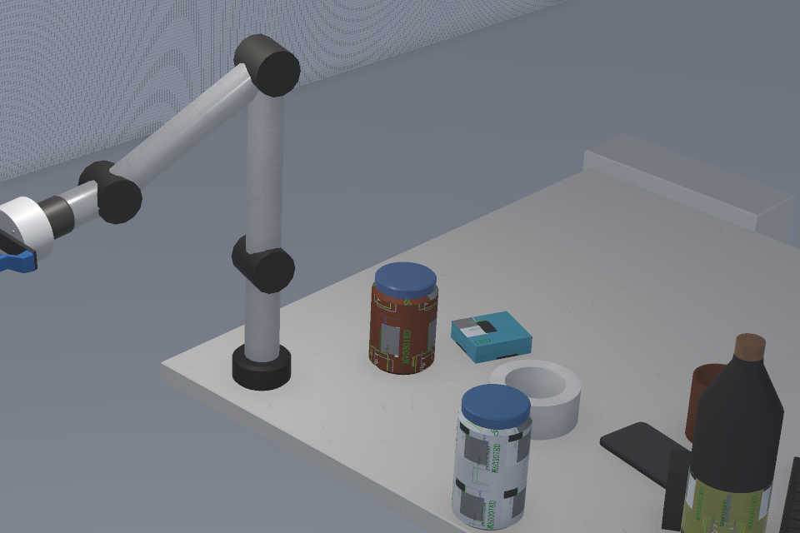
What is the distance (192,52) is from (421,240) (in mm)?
973

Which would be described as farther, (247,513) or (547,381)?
(247,513)

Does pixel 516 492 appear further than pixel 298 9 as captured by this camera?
No

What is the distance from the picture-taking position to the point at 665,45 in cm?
610.6

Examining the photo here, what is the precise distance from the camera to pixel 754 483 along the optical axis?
1.955 metres

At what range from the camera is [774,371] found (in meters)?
2.497

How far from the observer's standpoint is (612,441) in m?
2.308

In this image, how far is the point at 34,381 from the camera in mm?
4080

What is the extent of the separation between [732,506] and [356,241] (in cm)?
283.5

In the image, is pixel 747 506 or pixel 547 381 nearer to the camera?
pixel 747 506

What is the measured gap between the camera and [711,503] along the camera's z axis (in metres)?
1.972

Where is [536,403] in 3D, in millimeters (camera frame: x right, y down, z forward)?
(165, 166, 2303)

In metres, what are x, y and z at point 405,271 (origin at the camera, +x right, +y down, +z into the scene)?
(0.007, 0.006, 2.430)

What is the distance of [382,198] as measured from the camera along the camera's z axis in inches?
196.02

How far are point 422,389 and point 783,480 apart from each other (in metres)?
0.465

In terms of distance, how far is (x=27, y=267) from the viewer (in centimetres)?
212.6

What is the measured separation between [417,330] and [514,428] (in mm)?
353
